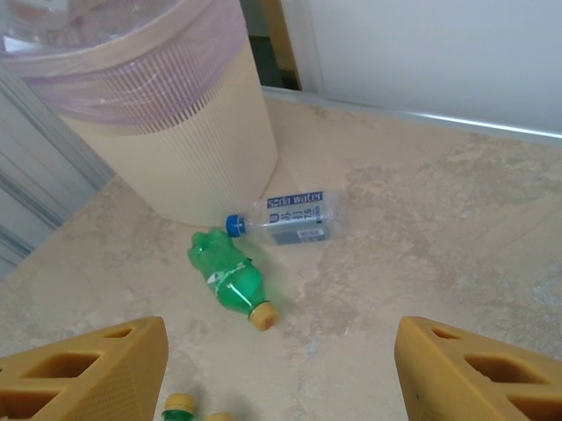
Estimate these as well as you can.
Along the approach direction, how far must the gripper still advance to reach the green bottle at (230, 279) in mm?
254mm
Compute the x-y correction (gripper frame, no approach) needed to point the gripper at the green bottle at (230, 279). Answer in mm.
60mm left, 183mm down
